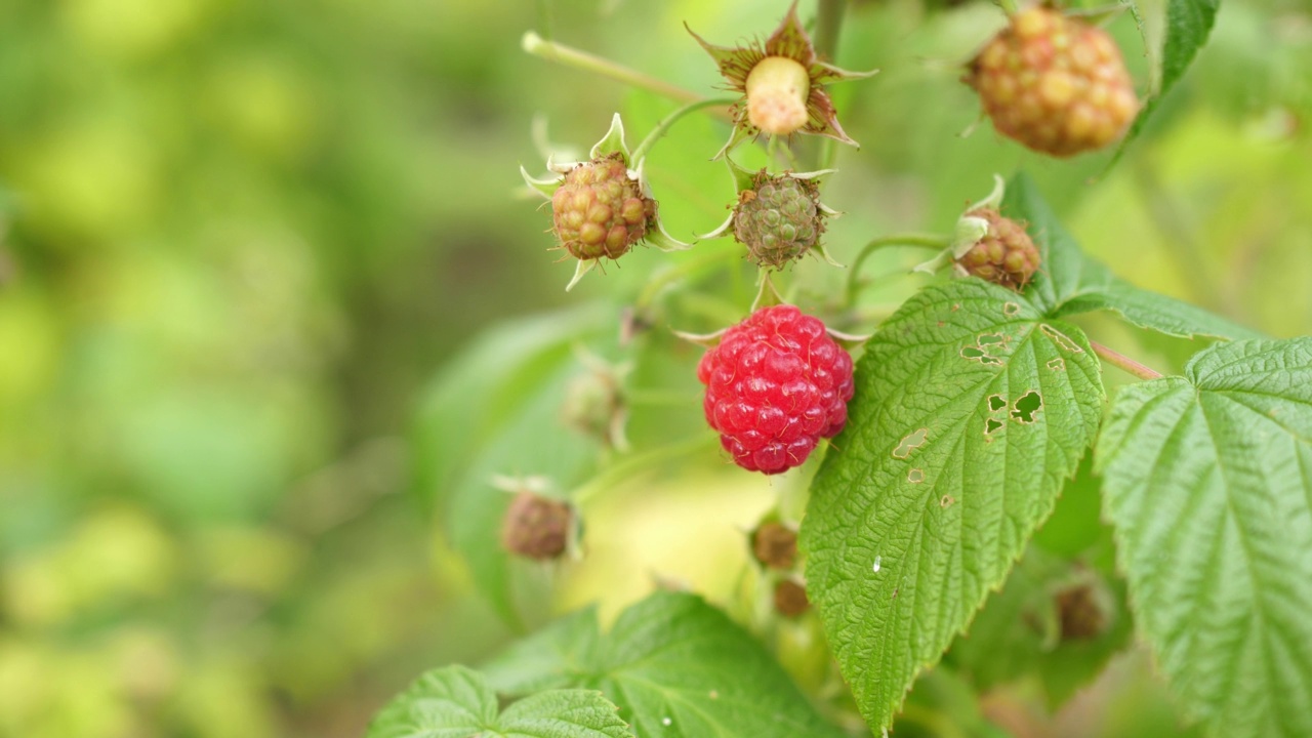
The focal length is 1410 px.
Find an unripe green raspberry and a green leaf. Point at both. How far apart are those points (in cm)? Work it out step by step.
Unripe green raspberry: pixel (601, 209), depth ≈ 14.1 cm
Green leaf: pixel (940, 477), depth ≈ 13.8 cm
Offset across the image ≈ 4.3 cm
Depth offset = 14.1 - 13.8 = 0.3 cm
Distance = √(offset across the image² + depth offset²) = √(4.3² + 0.3²) = 4.3 cm
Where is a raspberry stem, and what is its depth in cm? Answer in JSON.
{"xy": [640, 466], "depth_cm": 18.7}
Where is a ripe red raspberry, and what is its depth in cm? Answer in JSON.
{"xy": [776, 387], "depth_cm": 13.9}
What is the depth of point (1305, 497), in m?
0.124
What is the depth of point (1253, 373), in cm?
13.6
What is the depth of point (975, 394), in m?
0.139
